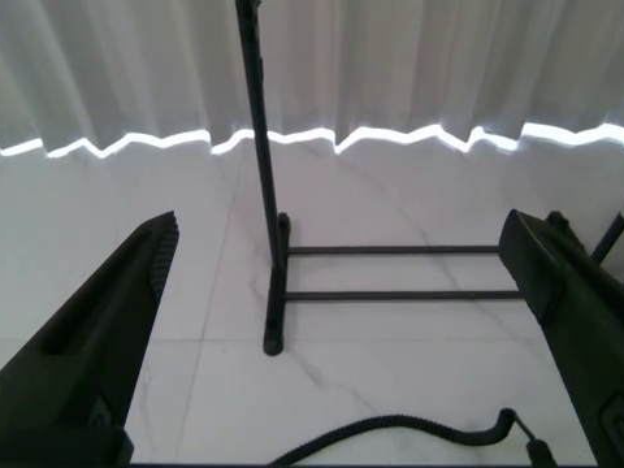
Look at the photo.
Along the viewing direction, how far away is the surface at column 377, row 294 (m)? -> Approx. 0.948 m
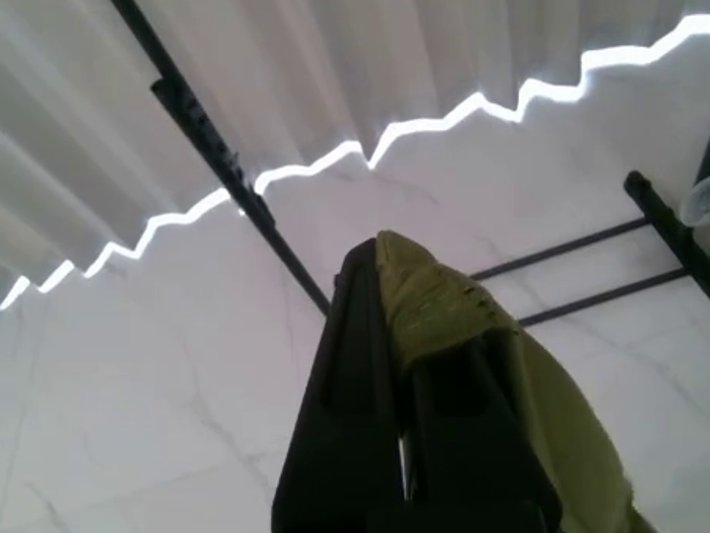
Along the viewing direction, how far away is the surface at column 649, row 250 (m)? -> Approx. 1.069 m
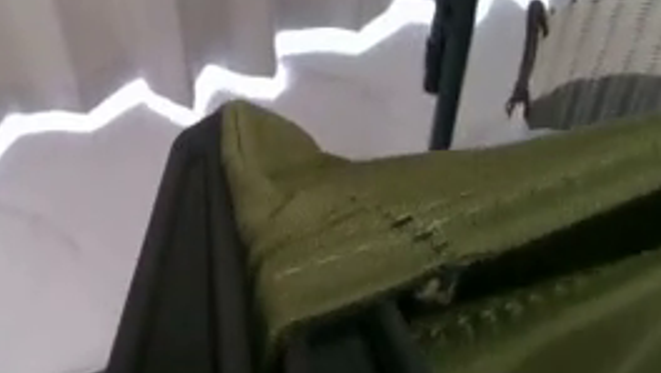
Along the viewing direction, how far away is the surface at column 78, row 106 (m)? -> Approx. 1.441 m
